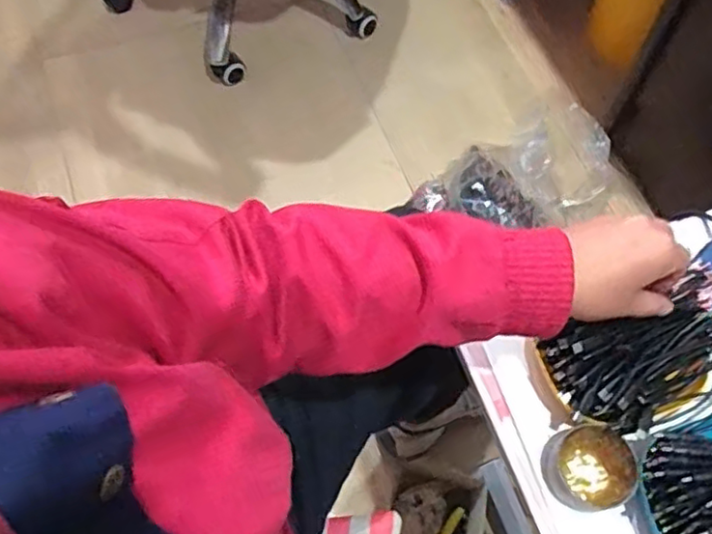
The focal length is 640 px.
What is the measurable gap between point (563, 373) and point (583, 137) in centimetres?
66.4

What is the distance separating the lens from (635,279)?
0.423 meters

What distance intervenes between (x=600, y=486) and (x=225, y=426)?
318 millimetres

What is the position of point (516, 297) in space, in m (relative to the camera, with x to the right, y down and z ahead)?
(0.102, 0.020, 0.405)

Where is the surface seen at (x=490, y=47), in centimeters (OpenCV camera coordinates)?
(27.0, -43.6, 131.3)

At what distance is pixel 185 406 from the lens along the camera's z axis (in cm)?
29.1

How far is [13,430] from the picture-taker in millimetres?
205

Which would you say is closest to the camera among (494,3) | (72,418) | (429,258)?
(72,418)

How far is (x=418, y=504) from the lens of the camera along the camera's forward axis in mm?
888

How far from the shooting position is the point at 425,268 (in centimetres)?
41.1

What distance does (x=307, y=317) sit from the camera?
41.0cm

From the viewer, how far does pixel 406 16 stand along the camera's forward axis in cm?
137.4

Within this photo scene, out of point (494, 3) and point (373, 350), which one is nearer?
point (373, 350)

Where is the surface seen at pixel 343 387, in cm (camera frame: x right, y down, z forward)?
(-1.1, 11.2, 59.3)

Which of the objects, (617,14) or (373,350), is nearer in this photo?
(373,350)

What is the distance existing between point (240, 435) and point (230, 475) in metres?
0.032

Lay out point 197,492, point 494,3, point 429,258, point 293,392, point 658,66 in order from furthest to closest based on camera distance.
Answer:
point 494,3 > point 658,66 > point 293,392 > point 429,258 > point 197,492

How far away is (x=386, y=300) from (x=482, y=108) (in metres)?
1.048

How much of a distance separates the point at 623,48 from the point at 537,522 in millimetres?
1206

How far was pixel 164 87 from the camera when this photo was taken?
131.6cm

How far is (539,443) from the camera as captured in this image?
50.4 cm

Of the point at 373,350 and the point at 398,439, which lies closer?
the point at 373,350

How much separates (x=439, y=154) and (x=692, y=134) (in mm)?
505
